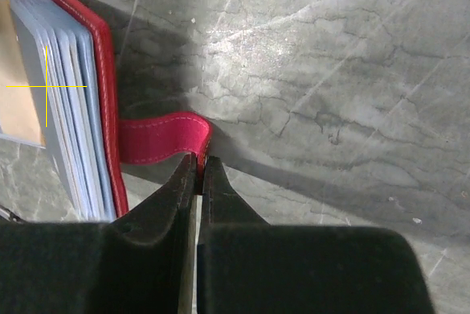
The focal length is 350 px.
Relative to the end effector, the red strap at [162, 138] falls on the left.
